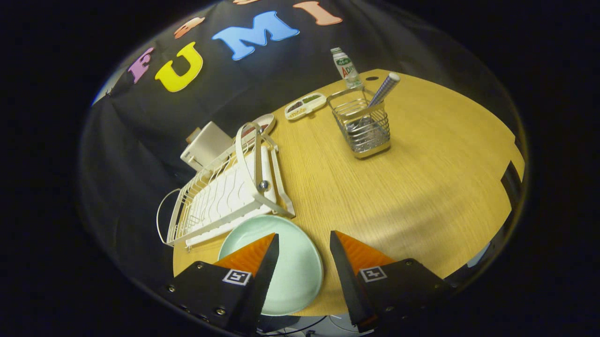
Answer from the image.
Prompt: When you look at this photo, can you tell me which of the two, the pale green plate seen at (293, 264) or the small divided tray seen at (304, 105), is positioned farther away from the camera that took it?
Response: the small divided tray

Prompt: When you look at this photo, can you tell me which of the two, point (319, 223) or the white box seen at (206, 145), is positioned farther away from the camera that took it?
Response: the white box seen at (206, 145)

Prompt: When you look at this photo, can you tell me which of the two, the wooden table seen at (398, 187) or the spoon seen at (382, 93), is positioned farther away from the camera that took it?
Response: the wooden table

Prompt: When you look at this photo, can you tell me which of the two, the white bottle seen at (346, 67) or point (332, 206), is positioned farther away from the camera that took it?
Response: the white bottle seen at (346, 67)

